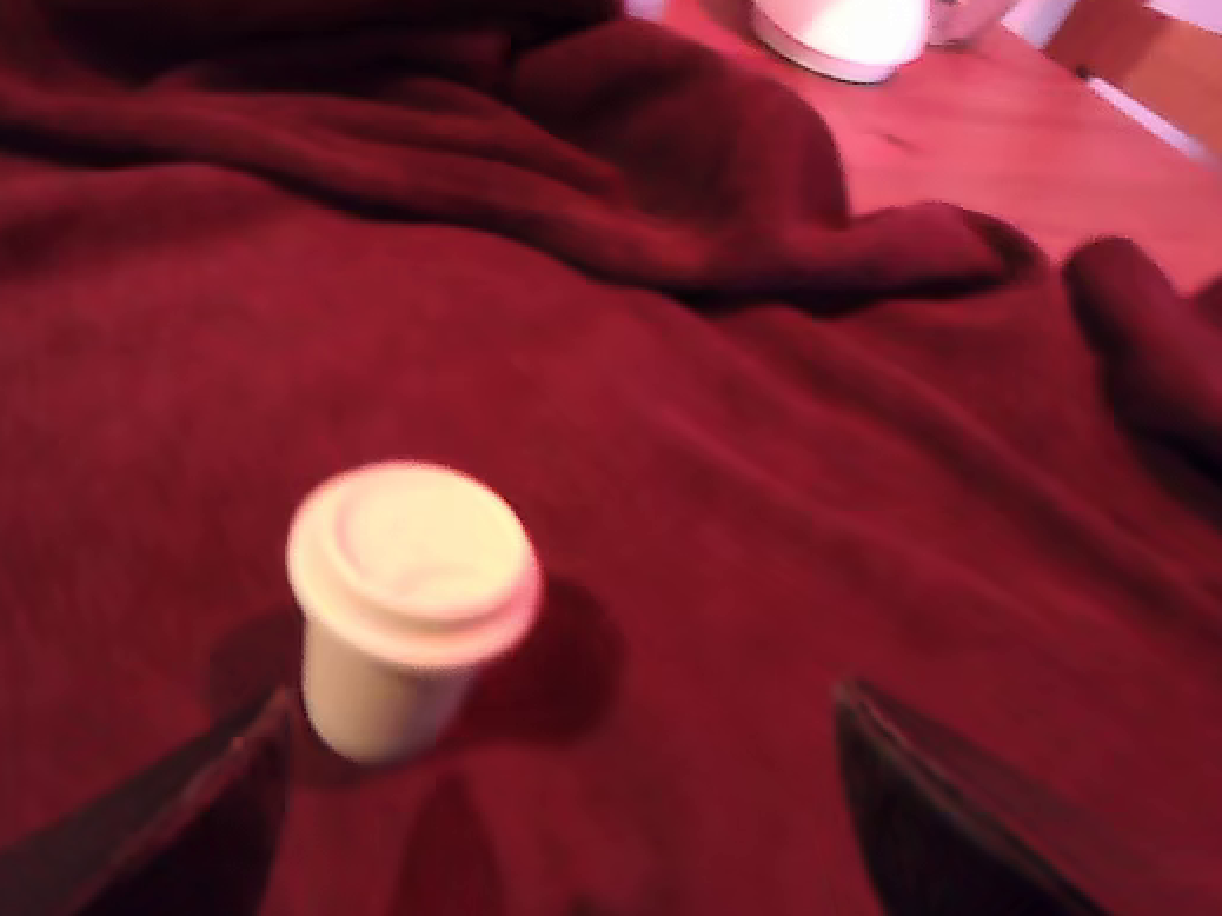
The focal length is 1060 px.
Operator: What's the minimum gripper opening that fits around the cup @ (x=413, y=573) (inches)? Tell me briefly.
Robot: 1.3 in, roughly.
